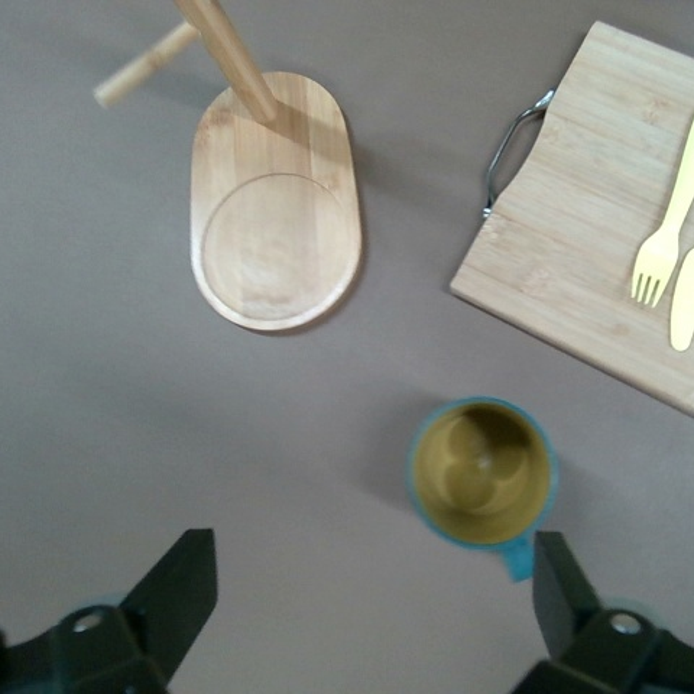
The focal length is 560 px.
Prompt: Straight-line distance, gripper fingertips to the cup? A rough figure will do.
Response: 23 cm

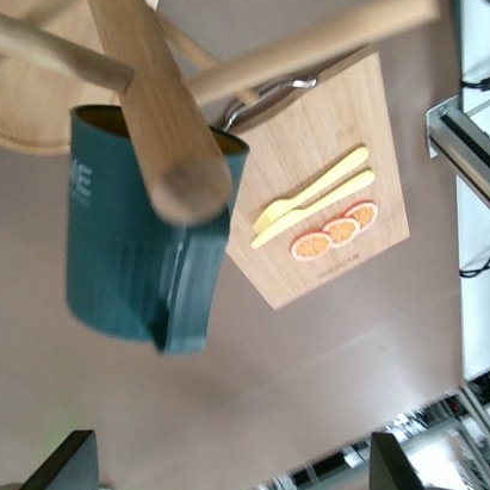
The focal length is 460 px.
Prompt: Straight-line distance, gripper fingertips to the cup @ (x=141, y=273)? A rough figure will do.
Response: 8 cm

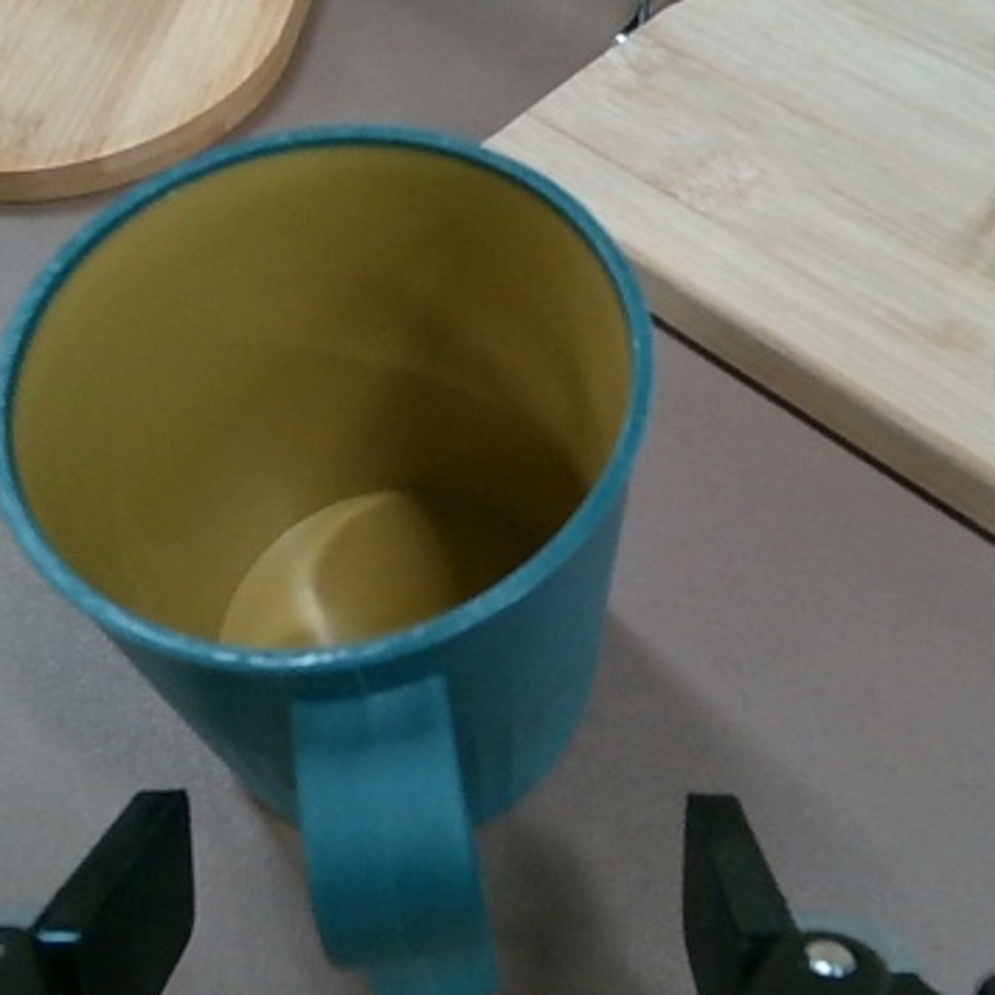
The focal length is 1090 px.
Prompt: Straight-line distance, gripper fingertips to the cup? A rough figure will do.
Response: 9 cm

